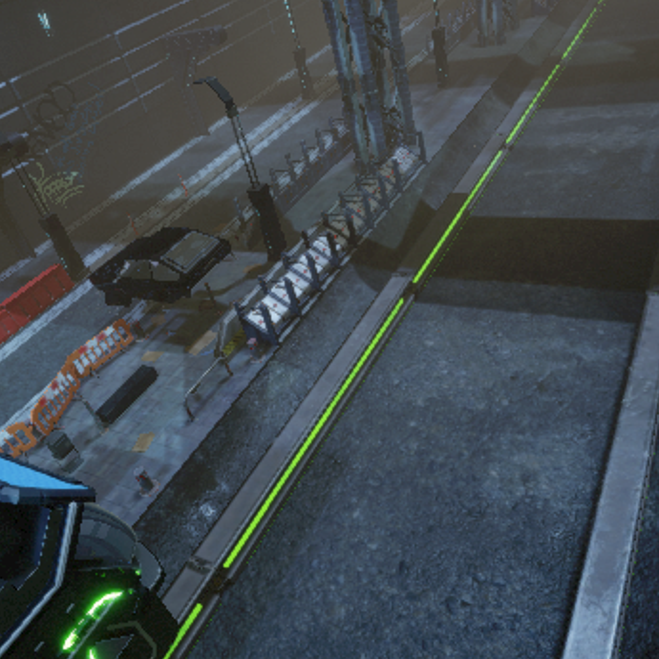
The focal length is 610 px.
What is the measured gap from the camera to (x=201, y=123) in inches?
1267

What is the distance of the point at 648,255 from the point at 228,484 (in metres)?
12.9

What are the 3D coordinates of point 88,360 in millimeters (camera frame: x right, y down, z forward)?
(-6580, 858, 16515)

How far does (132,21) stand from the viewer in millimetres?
28992

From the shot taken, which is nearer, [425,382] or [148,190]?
[425,382]

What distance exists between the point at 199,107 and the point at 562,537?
27.9 metres

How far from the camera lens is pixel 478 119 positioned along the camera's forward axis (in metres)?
26.5

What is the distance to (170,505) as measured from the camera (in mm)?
12801

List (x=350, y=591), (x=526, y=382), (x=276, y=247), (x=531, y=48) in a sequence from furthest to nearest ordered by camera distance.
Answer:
(x=531, y=48)
(x=276, y=247)
(x=526, y=382)
(x=350, y=591)

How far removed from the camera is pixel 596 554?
9.90 metres

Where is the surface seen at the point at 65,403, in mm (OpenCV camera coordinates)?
(-6827, 1947, 15597)

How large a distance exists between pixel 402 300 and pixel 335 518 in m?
7.35

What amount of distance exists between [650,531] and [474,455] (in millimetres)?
3521

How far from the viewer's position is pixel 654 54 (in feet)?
96.9

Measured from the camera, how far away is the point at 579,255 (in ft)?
58.9

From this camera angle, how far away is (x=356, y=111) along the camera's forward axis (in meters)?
21.8

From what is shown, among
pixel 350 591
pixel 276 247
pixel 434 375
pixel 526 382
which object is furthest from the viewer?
pixel 276 247

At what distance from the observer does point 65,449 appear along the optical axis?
13.6 m

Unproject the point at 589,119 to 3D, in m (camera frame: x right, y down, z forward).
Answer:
(10.53, -8.49, 25.38)

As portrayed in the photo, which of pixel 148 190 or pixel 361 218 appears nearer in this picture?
pixel 361 218

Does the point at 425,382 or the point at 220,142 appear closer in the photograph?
the point at 425,382

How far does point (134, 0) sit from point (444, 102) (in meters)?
15.1

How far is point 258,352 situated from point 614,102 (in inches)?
790
